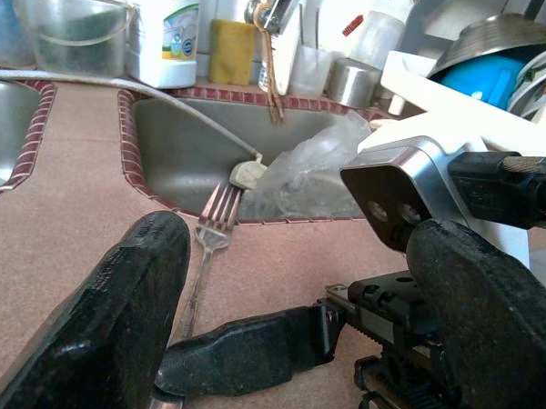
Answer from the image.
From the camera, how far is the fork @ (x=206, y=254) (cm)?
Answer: 21.7 cm.
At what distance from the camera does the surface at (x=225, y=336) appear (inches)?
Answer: 5.5 in.
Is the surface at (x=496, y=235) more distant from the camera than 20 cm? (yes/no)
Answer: No.
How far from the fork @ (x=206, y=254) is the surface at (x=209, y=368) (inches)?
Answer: 3.5 in.
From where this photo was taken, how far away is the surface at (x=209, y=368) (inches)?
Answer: 5.4 in.
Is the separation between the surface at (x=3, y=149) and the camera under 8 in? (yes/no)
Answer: No.
